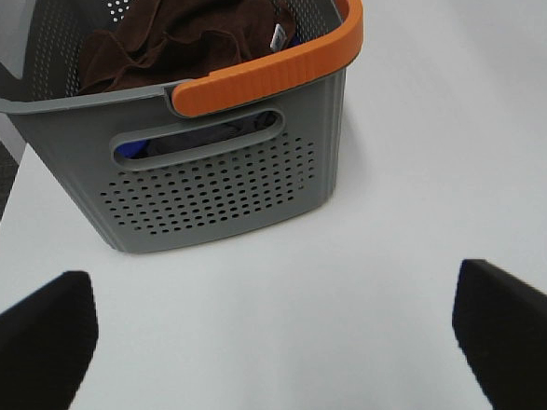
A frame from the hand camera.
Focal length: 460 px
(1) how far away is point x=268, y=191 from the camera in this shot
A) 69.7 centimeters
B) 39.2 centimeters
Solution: B) 39.2 centimeters
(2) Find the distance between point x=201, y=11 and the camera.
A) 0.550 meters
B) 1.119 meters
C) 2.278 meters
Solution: A) 0.550 meters
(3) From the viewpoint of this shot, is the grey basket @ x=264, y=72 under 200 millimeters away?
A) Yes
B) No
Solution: B) No
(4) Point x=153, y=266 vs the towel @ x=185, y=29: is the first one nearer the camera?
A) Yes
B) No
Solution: A) Yes
